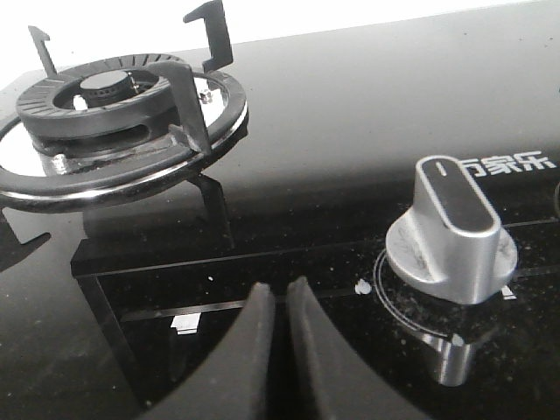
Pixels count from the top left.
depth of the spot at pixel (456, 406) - 13 centimetres.
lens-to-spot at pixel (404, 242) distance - 17 centimetres.
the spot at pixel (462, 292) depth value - 15 centimetres.
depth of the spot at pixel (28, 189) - 27 centimetres.
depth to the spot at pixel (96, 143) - 30 centimetres.
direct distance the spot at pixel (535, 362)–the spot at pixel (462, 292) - 3 centimetres.
